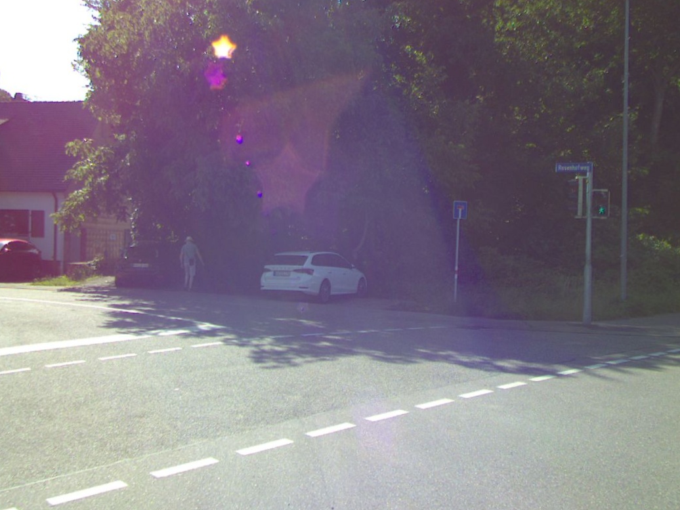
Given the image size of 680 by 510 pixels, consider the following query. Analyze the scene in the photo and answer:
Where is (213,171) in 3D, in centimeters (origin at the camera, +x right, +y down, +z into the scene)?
(-349, -220, 1766)

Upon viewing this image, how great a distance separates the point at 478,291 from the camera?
1737 centimetres

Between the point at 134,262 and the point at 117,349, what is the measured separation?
12.2 meters

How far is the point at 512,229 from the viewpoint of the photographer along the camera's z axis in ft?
88.0

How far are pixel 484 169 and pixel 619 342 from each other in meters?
14.5

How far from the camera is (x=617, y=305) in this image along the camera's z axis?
58.3 ft

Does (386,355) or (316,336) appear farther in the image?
(316,336)

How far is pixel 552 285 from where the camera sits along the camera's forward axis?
19.7m

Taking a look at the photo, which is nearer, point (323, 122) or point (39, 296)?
point (39, 296)

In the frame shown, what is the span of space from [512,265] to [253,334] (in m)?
12.9

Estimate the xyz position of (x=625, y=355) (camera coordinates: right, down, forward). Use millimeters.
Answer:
(3989, 1354, 9607)

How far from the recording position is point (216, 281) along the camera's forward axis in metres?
23.3

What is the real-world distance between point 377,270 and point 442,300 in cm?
422

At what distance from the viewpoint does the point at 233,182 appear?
17657 mm

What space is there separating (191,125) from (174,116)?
181cm

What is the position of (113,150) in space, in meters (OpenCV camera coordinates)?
(-7.47, -3.31, 20.85)

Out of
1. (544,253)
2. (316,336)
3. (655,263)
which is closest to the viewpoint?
(316,336)

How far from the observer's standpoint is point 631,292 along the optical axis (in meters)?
18.5

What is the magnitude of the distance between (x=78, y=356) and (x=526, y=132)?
22.4 meters

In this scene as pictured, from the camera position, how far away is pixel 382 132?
2055cm

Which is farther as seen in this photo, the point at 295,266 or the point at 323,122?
the point at 323,122

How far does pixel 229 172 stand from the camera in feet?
57.6

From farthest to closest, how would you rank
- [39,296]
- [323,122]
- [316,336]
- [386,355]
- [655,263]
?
[655,263]
[323,122]
[39,296]
[316,336]
[386,355]
